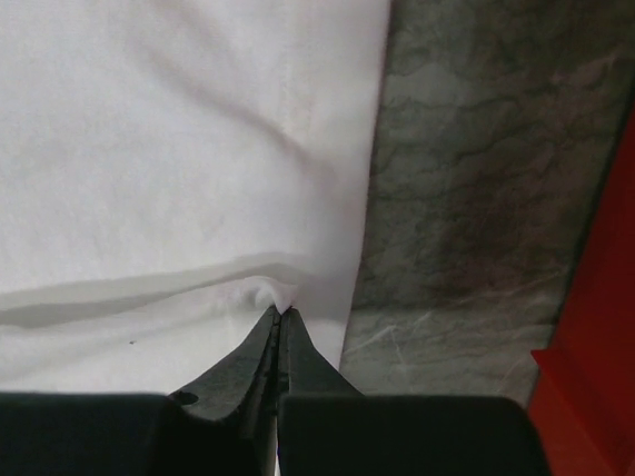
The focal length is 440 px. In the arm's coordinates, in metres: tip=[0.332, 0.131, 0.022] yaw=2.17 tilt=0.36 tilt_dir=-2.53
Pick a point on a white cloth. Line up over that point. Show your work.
White cloth: pixel (151, 161)
Going straight down, the gripper lands at: (283, 304)
Offset right in the image ≈ -0.039 m
Offset up in the image ≈ 0.052 m
Image right, in the arm's axes = (cos(yaw), sin(yaw)) = (cos(2.17), sin(2.17)) = (-0.564, 0.826)
Image up, in the arm's axes = (-sin(yaw), cos(yaw)) = (-0.826, -0.564)
Move = offset right * image right + offset up * image up = -0.039 * (-0.564, 0.826) + 0.052 * (-0.826, -0.564) = (-0.021, -0.062) m
New position = tip + move = (0.332, 0.131) + (-0.021, -0.062) = (0.311, 0.069) m
Distance to move = sqrt((-0.021)^2 + (-0.062)^2) = 0.065 m
Already lined up (within 0.02 m)? 0.065 >= 0.02, so no
